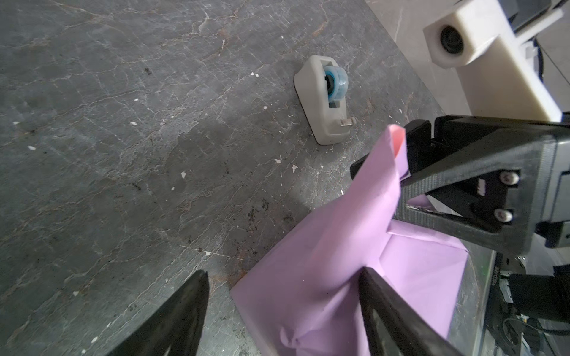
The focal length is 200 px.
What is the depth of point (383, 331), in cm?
6.1
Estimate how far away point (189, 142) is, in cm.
22.0
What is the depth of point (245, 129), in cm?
25.5
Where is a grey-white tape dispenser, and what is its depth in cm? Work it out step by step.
Location: (324, 101)
Edge pixels: (302, 108), (346, 91)
Apparent size = √((346 - 302)² + (108 - 91)²) = 47 px
Real size ≈ 6.6 cm
Depth = focal length × real size / apparent size = 200 × 6.6 / 47 = 28.1 cm
